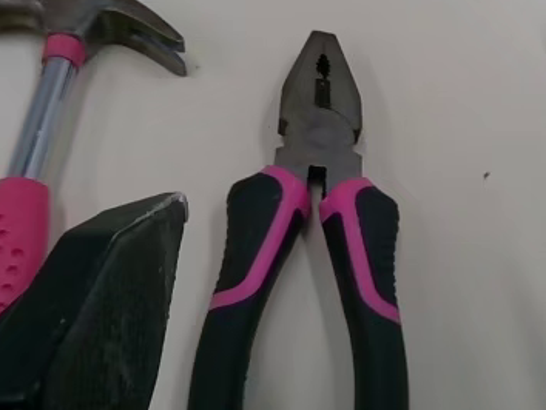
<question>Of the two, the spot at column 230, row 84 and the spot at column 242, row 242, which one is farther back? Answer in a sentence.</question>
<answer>Of the spot at column 230, row 84 and the spot at column 242, row 242, the one sitting further away is the spot at column 230, row 84.</answer>
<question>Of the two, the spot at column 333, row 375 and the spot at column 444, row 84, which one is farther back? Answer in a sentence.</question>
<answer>Of the spot at column 333, row 375 and the spot at column 444, row 84, the one sitting further away is the spot at column 444, row 84.</answer>
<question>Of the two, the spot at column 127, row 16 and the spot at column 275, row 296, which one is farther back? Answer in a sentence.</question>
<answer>Of the spot at column 127, row 16 and the spot at column 275, row 296, the one sitting further away is the spot at column 127, row 16.</answer>
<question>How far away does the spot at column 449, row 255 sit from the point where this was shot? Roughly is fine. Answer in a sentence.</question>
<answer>The spot at column 449, row 255 lies at roughly 176 mm from the camera.</answer>
